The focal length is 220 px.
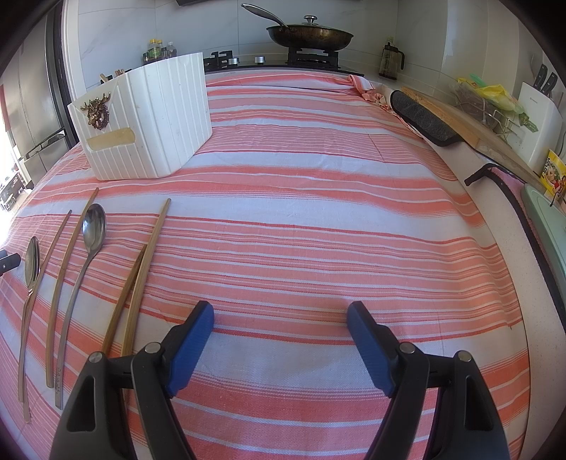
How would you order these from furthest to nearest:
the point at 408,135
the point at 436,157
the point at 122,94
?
the point at 408,135 > the point at 436,157 > the point at 122,94

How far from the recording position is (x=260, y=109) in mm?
326

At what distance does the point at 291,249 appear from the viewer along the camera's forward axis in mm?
145

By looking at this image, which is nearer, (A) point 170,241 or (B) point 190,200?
(A) point 170,241

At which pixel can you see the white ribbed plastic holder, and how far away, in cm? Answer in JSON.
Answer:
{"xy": [149, 120], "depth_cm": 15.2}

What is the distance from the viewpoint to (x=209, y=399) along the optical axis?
0.282ft

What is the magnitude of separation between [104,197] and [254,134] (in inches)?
8.04

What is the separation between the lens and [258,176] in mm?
196

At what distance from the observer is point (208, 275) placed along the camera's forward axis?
5.23 inches

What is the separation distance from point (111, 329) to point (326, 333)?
0.444 ft

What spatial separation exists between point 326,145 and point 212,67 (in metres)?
0.709

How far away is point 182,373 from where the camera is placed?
0.213 ft

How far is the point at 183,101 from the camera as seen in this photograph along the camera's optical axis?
0.579 ft

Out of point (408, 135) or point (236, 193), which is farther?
point (408, 135)

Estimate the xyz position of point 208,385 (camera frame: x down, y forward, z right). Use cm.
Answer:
(7.3, 9.1, -3.6)

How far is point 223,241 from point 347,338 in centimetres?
10.3

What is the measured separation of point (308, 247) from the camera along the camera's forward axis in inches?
5.74

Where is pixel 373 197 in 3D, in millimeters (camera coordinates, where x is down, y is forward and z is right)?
(-42, 178, 83)
